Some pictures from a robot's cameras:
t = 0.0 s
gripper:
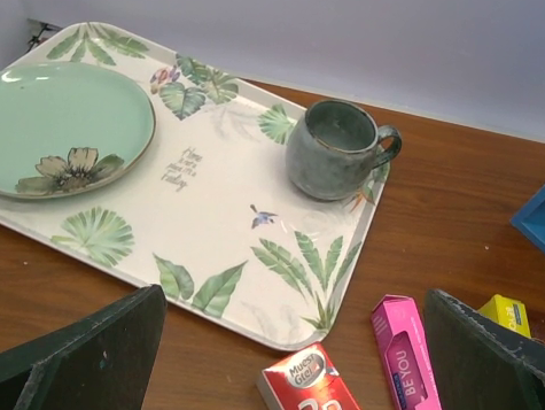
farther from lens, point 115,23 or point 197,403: point 115,23
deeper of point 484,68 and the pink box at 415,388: point 484,68
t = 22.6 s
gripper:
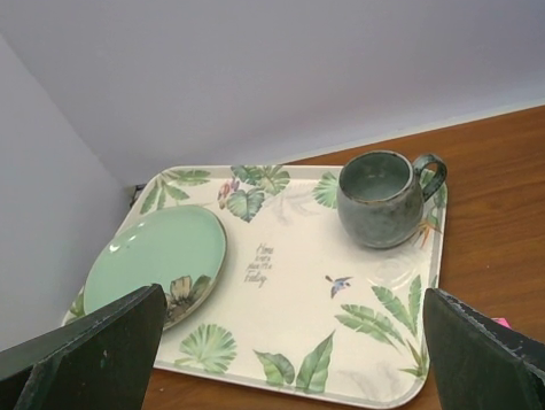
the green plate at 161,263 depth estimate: 59 cm
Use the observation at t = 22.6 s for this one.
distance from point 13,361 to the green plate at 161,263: 52 cm
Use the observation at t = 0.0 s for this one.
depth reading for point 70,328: 11 cm
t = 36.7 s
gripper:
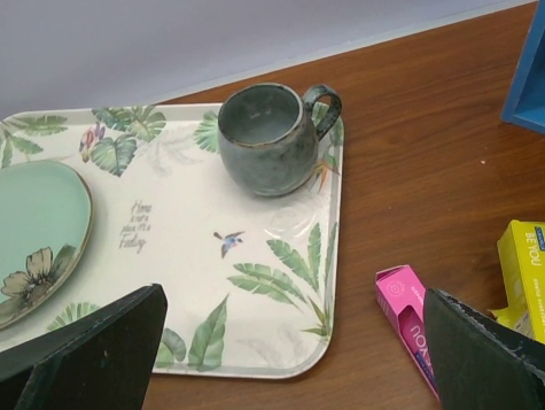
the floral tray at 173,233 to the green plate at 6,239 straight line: 18 cm
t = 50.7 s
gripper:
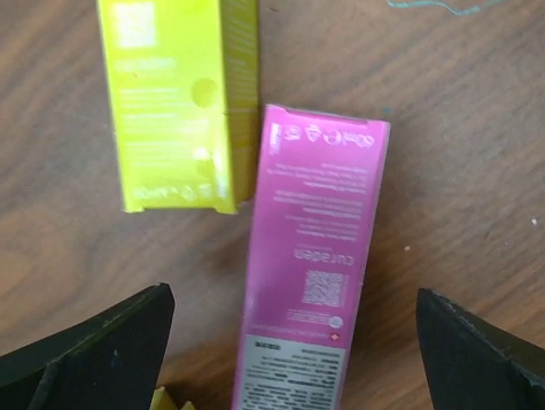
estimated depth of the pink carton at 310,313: 14 cm
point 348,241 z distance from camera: 13 cm
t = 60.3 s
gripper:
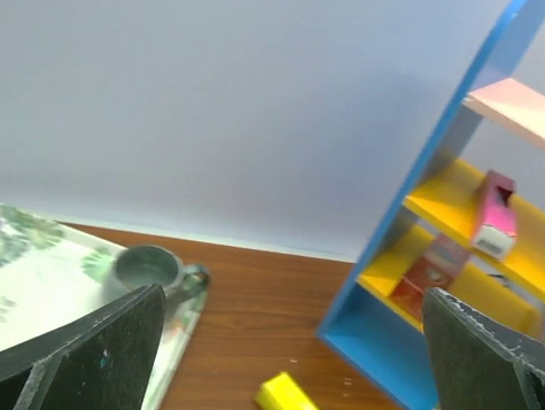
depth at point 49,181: 70 cm
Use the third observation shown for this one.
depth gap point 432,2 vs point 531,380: 50 cm
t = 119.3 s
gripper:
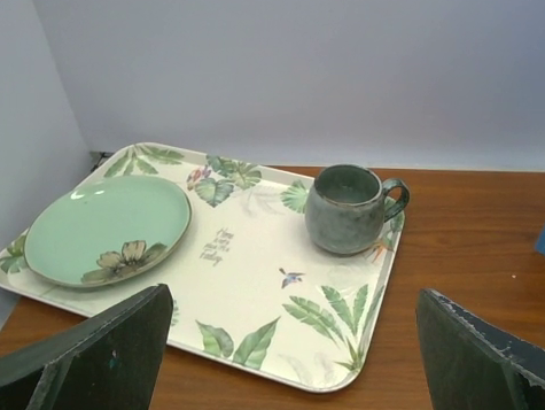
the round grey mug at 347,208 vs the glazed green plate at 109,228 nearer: the round grey mug
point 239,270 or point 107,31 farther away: point 107,31
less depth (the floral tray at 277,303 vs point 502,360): point 502,360
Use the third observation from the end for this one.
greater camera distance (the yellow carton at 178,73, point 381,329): point 381,329
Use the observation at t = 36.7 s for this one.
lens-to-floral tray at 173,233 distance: 47 cm
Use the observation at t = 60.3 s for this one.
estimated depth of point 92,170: 69 cm
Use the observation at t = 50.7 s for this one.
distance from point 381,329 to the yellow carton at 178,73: 12 cm
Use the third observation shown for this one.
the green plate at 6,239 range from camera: 50 cm
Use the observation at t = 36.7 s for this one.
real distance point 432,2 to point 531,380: 60 cm
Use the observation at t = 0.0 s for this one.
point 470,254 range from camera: 50 cm
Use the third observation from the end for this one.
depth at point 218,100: 13 cm
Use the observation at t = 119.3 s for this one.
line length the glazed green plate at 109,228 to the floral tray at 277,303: 25 cm
